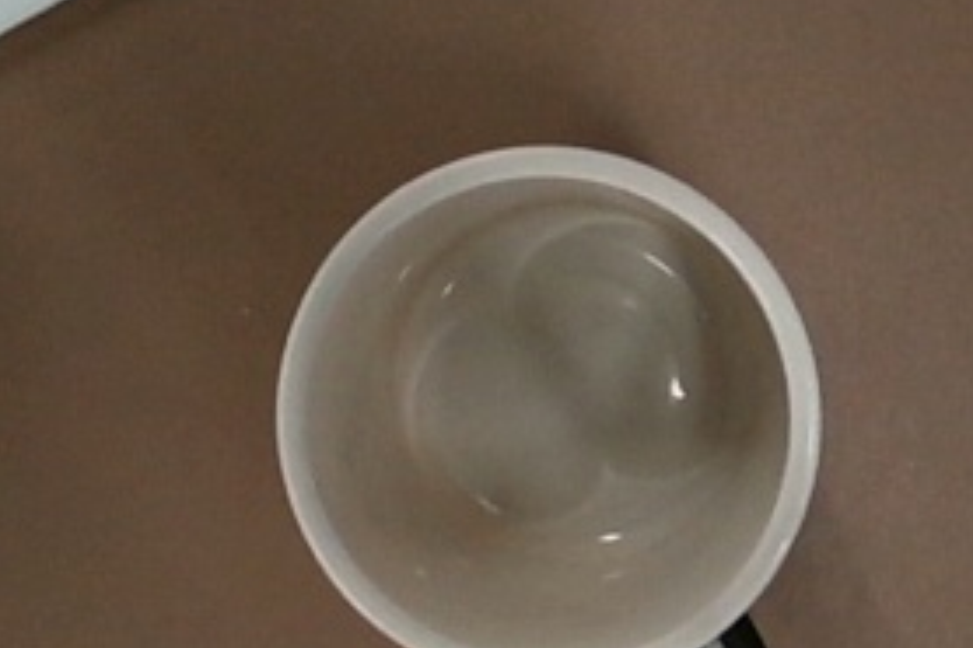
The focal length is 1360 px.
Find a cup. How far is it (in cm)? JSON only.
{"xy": [547, 380], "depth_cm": 32.3}
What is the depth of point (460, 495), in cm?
32.6
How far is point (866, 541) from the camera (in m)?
0.32
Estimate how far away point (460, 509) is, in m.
0.33
